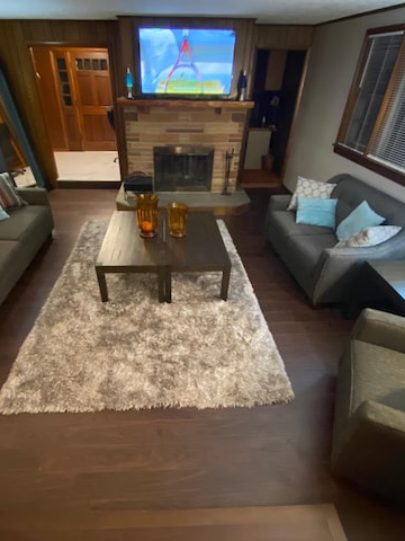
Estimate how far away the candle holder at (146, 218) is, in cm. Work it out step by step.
Opposite edges: (146, 193), (146, 238)
Real span ≈ 38.6 cm
Span in pixels = 238 - 193 = 45 px
Focal length ≈ 300 px
Distance from the camera = focal length * real span / span in pixels = 300 * 38.6 / 45 = 257.3 cm
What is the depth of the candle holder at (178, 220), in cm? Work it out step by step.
Opposite edges: (178, 202), (176, 238)
Real span ≈ 30.5 cm
Span in pixels = sqrt((178 - 176)^2 + (238 - 202)^2) = 36 px
Distance from the camera = focal length * real span / span in pixels = 300 * 30.5 / 36 = 254.2 cm
